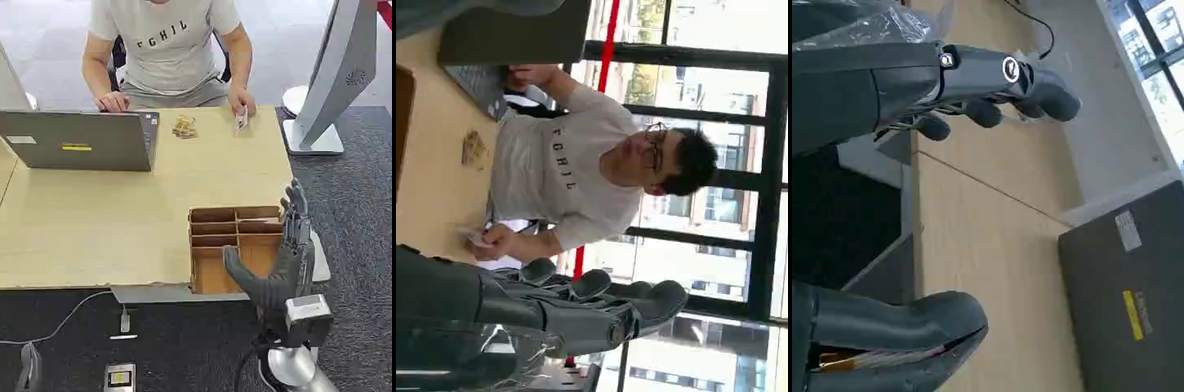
the spot at column 996, row 329 compared to the spot at column 1072, row 78, nearer ... the spot at column 996, row 329
the spot at column 1056, row 63 compared to the spot at column 957, row 27, nearer ... the spot at column 957, row 27
the spot at column 904, row 136 z-depth ... 549 mm
distance between the spot at column 904, row 136 and the spot at column 996, row 329 ... 317 mm
spatial distance the spot at column 1056, row 63 to the spot at column 1072, row 78 ... 81 mm
